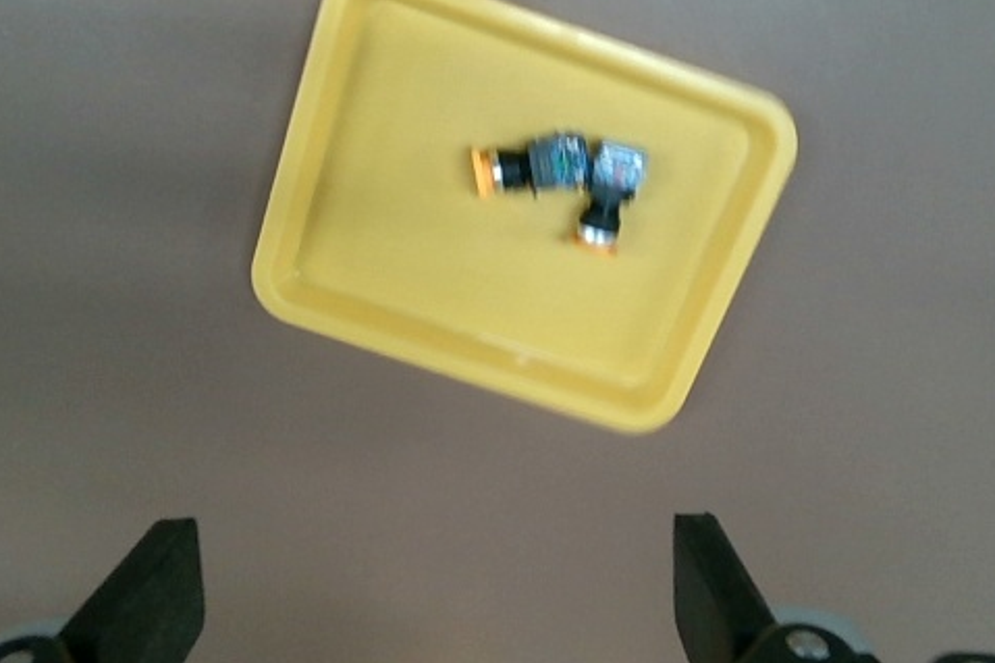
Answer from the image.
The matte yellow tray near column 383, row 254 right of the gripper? No.
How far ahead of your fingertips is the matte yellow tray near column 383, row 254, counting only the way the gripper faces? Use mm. 445
